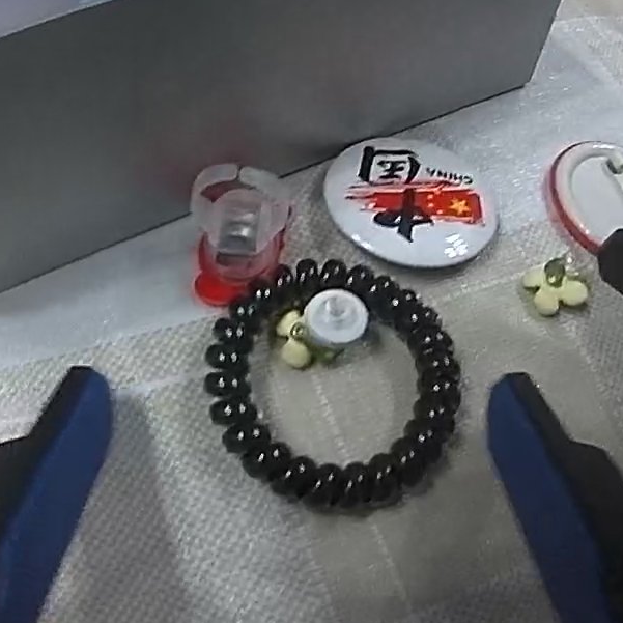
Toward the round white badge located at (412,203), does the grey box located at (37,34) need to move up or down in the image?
Down

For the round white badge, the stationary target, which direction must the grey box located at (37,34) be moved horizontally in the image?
Right

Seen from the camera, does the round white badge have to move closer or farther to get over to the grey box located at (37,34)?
Closer

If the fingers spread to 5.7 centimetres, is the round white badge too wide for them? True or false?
False

